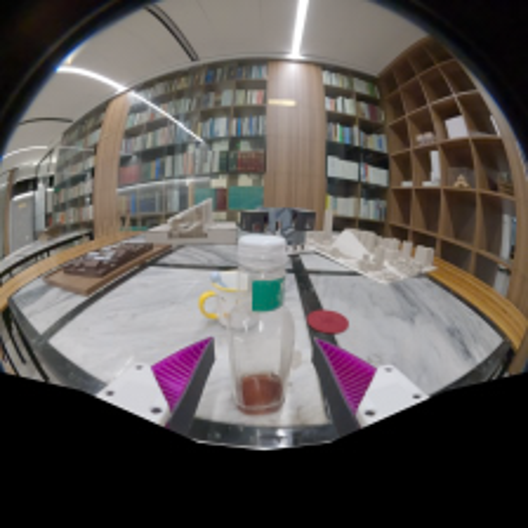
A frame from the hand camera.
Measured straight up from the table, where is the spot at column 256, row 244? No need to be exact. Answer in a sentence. Its height is 20cm.
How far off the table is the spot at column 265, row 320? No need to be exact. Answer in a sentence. Its height is 14cm.
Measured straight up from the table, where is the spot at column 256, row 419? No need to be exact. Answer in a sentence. It's 0cm up.
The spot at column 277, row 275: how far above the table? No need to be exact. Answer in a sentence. It's 18cm up.
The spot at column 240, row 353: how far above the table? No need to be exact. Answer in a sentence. It's 11cm up.
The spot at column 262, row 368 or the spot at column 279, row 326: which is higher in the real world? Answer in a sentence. It's the spot at column 279, row 326.
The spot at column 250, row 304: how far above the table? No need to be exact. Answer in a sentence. Its height is 15cm.
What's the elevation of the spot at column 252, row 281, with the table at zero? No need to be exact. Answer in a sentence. It's 17cm up.
